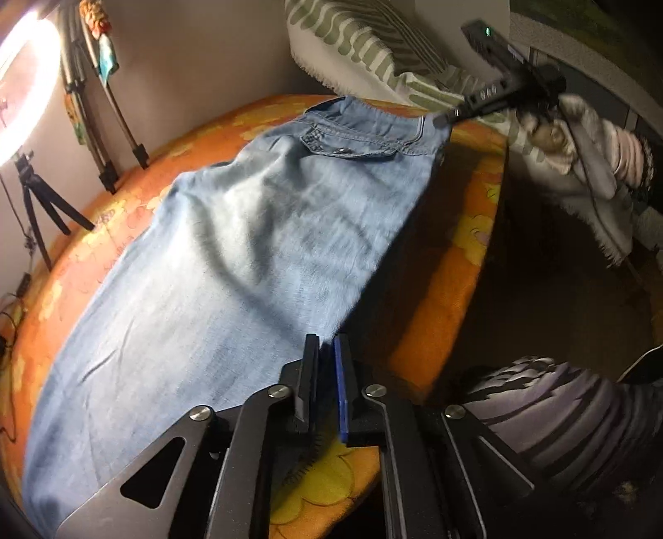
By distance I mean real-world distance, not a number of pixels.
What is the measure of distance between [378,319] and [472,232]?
4.52 inches

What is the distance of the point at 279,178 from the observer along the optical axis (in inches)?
8.52

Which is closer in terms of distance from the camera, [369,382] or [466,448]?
[466,448]

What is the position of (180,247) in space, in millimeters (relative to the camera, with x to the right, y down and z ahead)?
(-123, -25, 186)

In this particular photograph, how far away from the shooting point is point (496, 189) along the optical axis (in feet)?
0.721

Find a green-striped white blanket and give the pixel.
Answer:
(365, 42)

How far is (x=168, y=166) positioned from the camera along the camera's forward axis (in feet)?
1.100

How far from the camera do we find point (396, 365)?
12.7 cm

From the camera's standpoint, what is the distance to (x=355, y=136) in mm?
255

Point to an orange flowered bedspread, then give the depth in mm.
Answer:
(463, 265), 163 mm

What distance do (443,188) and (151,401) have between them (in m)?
0.297

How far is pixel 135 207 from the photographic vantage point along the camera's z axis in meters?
0.270

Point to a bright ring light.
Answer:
[21, 75]

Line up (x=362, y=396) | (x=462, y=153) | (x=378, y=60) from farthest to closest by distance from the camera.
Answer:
1. (x=378, y=60)
2. (x=462, y=153)
3. (x=362, y=396)

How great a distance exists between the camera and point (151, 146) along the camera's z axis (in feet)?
1.316

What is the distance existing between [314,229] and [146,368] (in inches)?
6.04

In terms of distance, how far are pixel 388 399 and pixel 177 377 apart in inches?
4.79

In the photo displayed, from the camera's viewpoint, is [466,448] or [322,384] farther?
[322,384]

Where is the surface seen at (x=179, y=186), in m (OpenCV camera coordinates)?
(-0.162, -0.098, 0.231)

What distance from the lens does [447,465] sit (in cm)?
5.1
